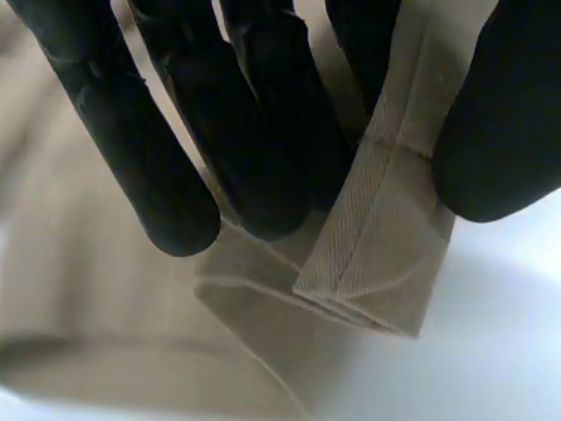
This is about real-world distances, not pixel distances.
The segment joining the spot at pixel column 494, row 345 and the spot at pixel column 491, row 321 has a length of 1cm.
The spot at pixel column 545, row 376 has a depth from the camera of 21cm.
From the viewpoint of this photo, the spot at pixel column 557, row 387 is 21cm away.
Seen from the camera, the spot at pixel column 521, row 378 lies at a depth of 22cm.
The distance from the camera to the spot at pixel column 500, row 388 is 22cm.
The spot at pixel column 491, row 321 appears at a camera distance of 23cm.
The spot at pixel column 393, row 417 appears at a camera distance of 22cm.
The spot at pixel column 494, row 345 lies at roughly 22cm from the camera.
